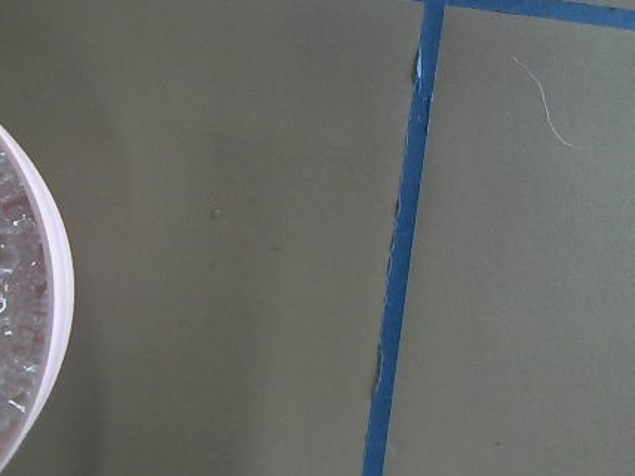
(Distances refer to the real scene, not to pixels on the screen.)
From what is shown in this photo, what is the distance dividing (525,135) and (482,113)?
0.024 metres

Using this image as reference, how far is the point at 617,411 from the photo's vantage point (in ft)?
1.114

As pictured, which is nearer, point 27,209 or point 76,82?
point 27,209

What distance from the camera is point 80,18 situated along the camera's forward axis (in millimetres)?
344

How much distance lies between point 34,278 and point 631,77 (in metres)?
0.301

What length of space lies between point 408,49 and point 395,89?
2.1 centimetres

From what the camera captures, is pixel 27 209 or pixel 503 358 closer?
pixel 27 209

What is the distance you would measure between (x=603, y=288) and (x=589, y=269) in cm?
1.2

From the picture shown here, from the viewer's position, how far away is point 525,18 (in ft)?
1.118

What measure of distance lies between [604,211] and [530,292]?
5.5 centimetres

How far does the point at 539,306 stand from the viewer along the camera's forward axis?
34.0 cm

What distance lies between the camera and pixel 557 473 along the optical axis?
0.340m

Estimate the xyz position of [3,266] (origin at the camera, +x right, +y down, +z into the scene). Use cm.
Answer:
(-13.9, 1.2, 30.6)

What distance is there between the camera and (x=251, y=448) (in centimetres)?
34.2

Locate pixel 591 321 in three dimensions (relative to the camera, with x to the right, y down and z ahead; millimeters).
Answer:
(136, 41, 340)

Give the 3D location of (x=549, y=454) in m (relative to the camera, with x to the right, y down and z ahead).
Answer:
(0.115, 0.107, 0.340)

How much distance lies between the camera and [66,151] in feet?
1.127

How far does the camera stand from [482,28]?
34.1 centimetres

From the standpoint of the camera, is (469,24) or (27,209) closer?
(27,209)

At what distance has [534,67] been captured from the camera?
341mm
